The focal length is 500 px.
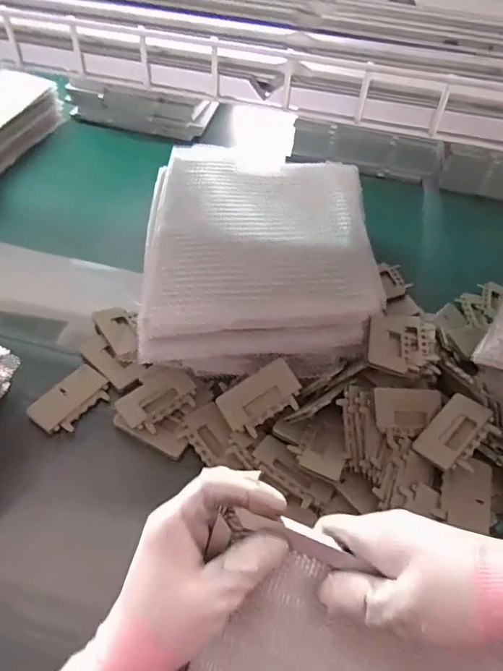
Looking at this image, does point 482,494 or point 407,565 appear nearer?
point 407,565

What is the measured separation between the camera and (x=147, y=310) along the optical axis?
1.797 feet

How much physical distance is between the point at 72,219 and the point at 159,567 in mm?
993

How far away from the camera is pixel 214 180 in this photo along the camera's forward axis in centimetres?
67.3

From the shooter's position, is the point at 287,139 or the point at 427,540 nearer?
the point at 427,540

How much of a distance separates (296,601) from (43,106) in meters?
0.975

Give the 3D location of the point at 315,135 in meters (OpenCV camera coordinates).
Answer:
(0.118, -0.369, 0.921)

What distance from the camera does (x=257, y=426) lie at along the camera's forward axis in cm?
53.4

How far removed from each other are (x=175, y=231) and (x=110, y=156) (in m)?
0.579

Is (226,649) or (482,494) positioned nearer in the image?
(226,649)

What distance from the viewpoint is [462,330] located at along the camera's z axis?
2.127 ft

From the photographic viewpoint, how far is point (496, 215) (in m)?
0.850

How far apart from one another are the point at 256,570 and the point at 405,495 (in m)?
0.246

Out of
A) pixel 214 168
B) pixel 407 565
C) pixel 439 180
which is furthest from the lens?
pixel 439 180

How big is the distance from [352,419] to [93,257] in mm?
871

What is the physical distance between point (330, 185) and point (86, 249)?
699 mm

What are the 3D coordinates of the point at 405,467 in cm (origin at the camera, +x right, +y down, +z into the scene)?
(15.0, 12.9, 48.8)

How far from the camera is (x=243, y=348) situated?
570 mm

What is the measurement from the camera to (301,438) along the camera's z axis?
20.19 inches

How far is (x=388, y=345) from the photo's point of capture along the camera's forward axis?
549mm

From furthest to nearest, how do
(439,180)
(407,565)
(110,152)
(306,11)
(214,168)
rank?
1. (110,152)
2. (439,180)
3. (214,168)
4. (306,11)
5. (407,565)

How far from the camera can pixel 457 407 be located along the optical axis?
520mm

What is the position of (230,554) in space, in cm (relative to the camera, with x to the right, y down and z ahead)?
(-1.1, 12.2, 27.7)
